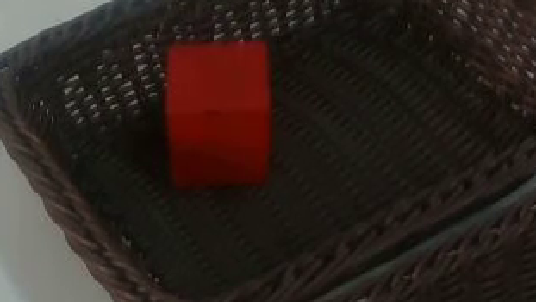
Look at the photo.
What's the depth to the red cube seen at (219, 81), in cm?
50.3 cm.
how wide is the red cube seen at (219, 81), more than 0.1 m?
No.
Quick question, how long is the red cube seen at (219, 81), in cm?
6.8 cm.
